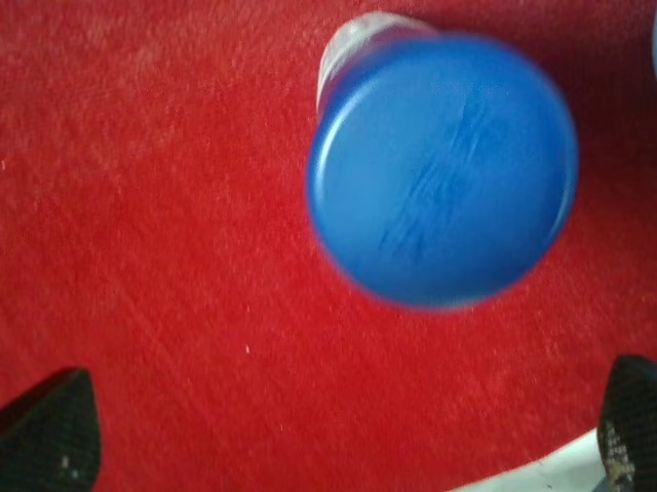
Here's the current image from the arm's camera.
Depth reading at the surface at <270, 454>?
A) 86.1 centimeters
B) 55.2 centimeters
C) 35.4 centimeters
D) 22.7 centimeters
C
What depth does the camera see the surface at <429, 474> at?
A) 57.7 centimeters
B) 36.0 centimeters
B
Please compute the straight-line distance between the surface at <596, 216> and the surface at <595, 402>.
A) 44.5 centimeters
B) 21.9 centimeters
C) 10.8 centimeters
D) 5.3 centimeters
C
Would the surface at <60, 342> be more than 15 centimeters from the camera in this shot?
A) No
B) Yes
B
